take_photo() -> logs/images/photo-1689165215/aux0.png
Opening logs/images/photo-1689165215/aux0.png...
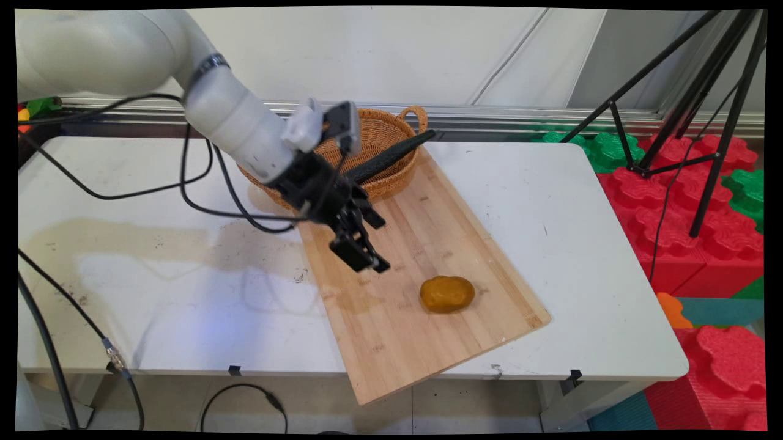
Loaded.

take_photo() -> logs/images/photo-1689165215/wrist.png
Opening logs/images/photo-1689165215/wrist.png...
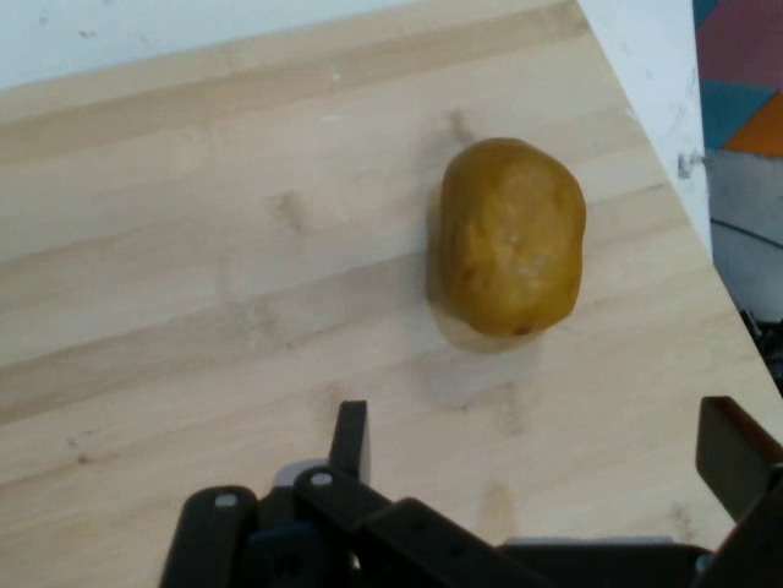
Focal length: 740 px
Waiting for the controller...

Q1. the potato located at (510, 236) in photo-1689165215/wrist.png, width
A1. Probably around 63 millimeters.

